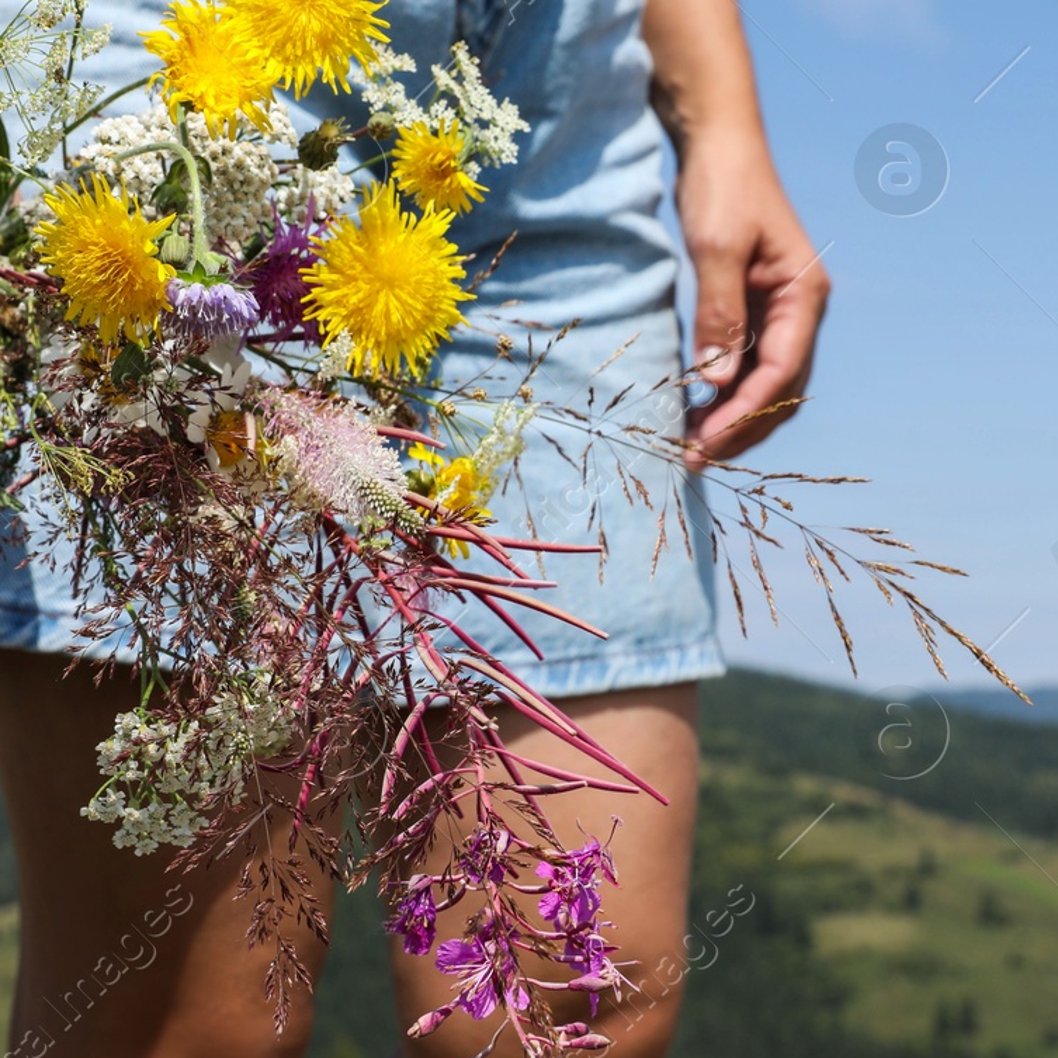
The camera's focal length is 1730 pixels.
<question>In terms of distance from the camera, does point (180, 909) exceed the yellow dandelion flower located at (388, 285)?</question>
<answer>yep</answer>
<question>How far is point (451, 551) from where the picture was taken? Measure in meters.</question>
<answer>Somewhere near 0.552 m.</answer>
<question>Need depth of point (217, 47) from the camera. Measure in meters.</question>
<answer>It's roughly 0.567 m from the lens.</answer>
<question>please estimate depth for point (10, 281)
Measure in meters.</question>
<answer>Somewhere near 0.569 m.</answer>
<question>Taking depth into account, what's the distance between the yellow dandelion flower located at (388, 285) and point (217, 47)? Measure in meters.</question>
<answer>0.100 m</answer>
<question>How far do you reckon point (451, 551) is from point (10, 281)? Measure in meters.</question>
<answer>Best guess: 0.172 m.</answer>
